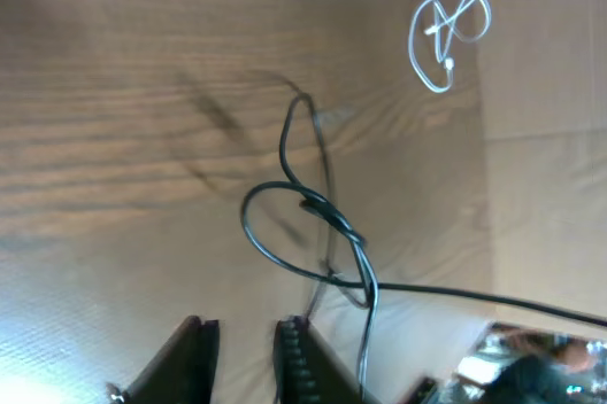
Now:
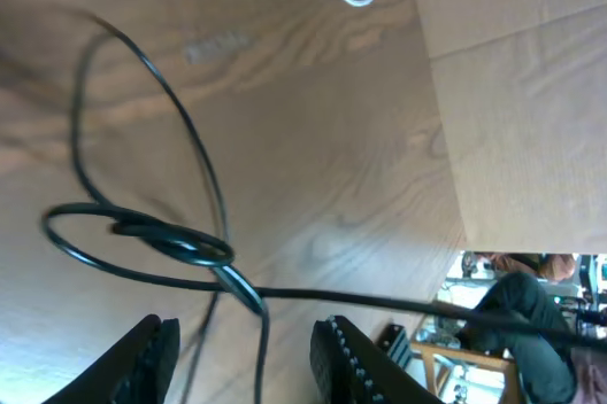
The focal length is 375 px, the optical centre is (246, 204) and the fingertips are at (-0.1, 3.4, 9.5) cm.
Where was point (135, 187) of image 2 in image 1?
[273, 215]
